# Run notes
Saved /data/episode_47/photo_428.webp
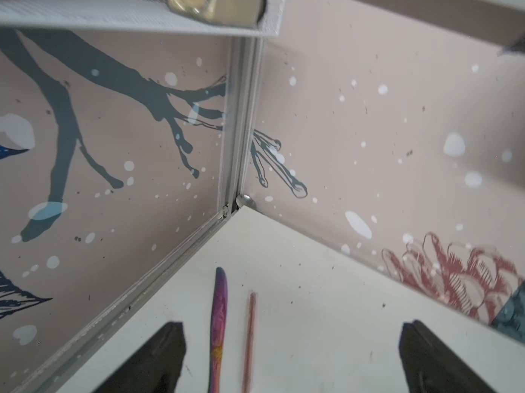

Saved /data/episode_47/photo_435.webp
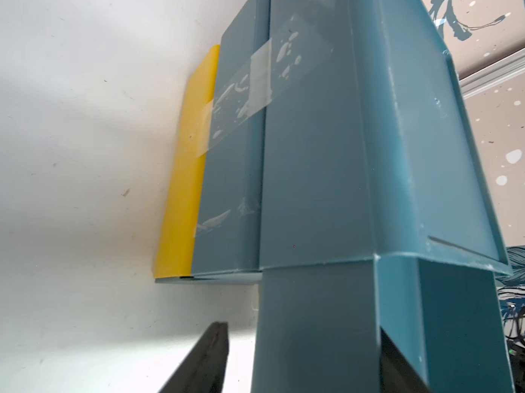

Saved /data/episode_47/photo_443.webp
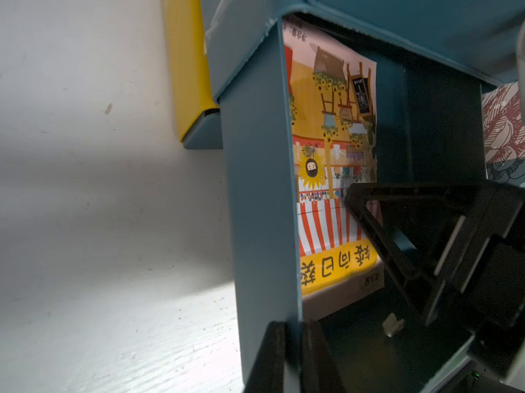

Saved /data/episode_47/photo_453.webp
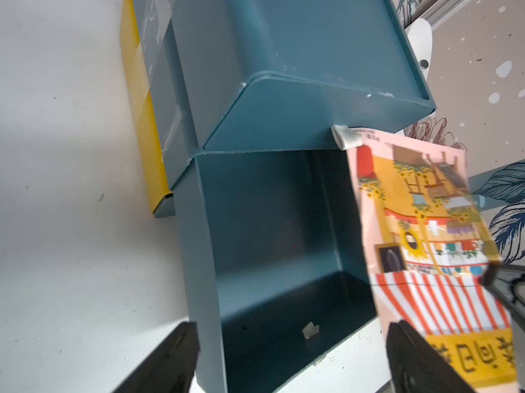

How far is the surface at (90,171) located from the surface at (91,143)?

0.028m

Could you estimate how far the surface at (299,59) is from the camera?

0.119m

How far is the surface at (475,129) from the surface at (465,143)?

0.038m

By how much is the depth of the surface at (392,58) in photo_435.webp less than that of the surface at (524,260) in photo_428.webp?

0.262m

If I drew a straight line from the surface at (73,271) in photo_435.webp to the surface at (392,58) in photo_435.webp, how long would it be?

0.252m

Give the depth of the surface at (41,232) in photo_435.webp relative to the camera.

0.207m

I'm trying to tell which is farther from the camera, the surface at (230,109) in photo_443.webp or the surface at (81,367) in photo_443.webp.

the surface at (81,367) in photo_443.webp

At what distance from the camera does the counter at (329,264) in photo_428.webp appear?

0.455m

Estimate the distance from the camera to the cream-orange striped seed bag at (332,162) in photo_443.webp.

0.156m

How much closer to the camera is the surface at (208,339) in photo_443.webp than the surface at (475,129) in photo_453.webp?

0.382m

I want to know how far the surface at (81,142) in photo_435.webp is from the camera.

0.234m

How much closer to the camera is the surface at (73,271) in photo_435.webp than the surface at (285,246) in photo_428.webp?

0.260m

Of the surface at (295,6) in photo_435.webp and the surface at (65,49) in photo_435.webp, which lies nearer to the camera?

the surface at (295,6) in photo_435.webp

